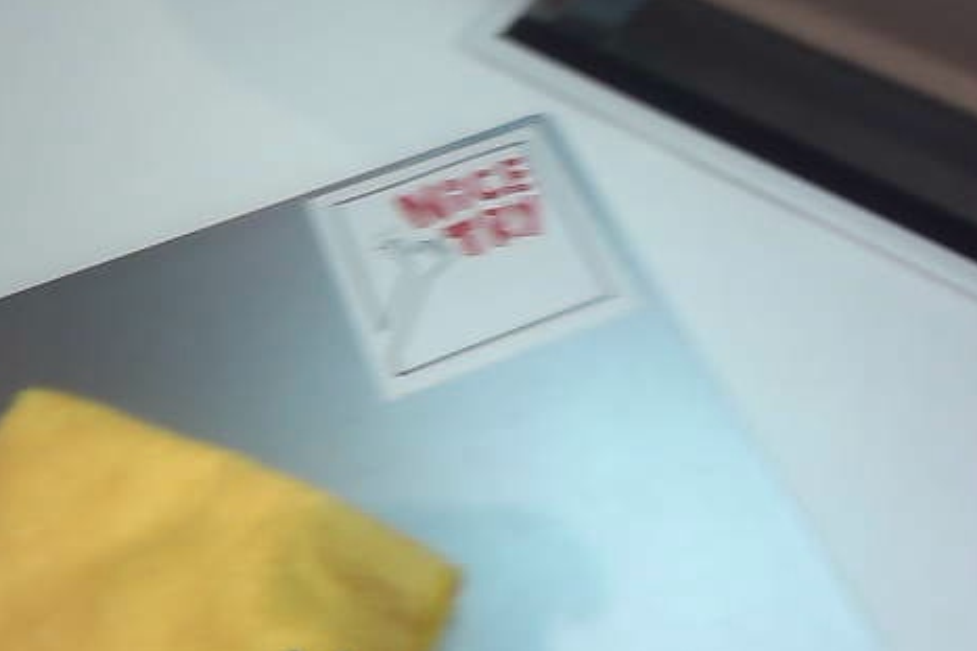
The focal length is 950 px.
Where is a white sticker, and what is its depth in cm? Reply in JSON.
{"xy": [467, 254], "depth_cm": 32.8}
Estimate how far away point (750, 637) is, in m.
0.257
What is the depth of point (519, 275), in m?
0.321
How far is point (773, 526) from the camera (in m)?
0.272
